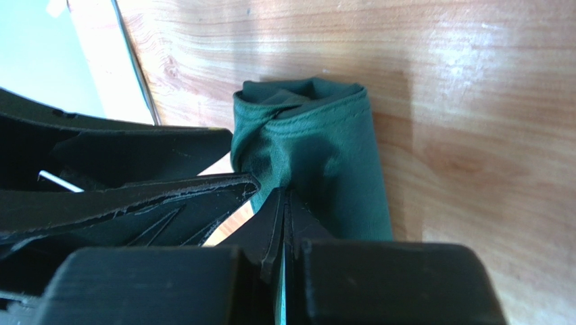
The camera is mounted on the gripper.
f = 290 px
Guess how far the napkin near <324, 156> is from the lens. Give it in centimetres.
approx. 10.8 centimetres
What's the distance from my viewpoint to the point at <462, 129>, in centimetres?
approx. 9.1 centimetres
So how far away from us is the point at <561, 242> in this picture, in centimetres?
approx. 8.1 centimetres
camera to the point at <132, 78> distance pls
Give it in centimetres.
approx. 34.5 centimetres
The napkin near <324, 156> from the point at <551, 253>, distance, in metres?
approx. 0.073 metres
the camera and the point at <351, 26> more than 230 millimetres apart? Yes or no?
no
